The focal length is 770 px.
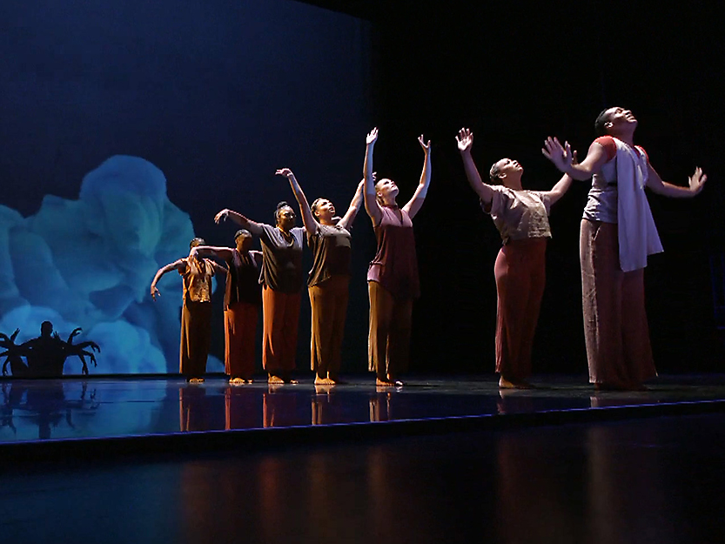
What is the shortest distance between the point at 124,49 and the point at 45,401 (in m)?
7.00

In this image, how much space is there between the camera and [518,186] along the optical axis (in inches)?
214

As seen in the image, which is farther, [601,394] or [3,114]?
[3,114]

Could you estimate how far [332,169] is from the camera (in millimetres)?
10961

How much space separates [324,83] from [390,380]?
6383 mm

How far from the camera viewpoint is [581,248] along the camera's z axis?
4.73m

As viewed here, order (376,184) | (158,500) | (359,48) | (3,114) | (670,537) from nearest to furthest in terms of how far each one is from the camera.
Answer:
(670,537)
(158,500)
(376,184)
(3,114)
(359,48)

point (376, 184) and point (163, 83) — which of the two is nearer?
point (376, 184)

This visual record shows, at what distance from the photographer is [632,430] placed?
9.26ft

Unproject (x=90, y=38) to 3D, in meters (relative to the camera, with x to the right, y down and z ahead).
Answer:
(-3.54, -3.04, 9.85)

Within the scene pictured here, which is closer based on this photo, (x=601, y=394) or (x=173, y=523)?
(x=173, y=523)

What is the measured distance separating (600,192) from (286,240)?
325 cm

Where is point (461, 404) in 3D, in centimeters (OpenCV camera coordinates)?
(45, 61, 356)

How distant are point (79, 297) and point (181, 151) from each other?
2352 millimetres

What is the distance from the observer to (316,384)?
621 cm

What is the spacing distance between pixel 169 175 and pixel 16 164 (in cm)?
190

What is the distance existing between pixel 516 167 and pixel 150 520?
448 centimetres

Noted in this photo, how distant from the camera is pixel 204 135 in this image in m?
10.3

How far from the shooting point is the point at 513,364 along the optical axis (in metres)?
5.19

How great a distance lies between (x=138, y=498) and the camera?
163 cm

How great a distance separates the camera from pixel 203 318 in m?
8.54

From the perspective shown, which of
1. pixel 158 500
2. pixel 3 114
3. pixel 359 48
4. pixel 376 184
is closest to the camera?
pixel 158 500

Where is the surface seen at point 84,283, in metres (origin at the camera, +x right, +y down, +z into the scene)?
(-3.51, 0.14, 9.55)
